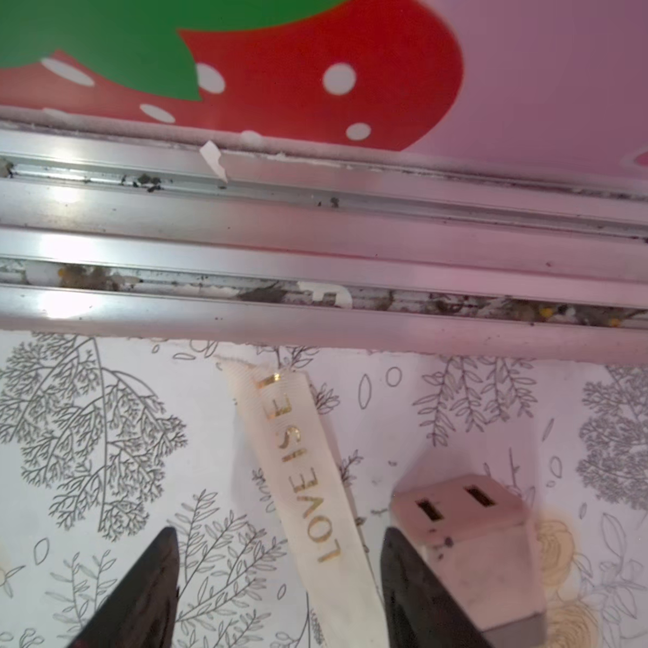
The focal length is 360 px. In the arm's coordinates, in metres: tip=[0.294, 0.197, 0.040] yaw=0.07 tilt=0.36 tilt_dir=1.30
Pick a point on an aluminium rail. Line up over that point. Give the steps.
Aluminium rail: pixel (283, 269)
Going straight down, the gripper lands at: (267, 482)
Offset right in the picture: about 0.008 m
Offset up in the picture: about 0.070 m
Picture right, in the arm's axes = (cos(yaw), sin(yaw)) = (cos(0.07), sin(0.07)) = (0.998, 0.070)
Picture up, in the arm's axes = (-sin(yaw), cos(yaw)) = (-0.070, 0.998)
Move = offset right * picture right + offset up * picture up = 0.008 * (0.998, 0.070) + 0.070 * (-0.070, 0.998) = (0.003, 0.070) m
Target = tip + move = (0.294, 0.197) + (0.003, 0.070) = (0.297, 0.267) m
Distance to move = sqrt(0.003^2 + 0.070^2) = 0.070 m
Lined up before the move (within 0.02 m)? 0.070 >= 0.02, so no
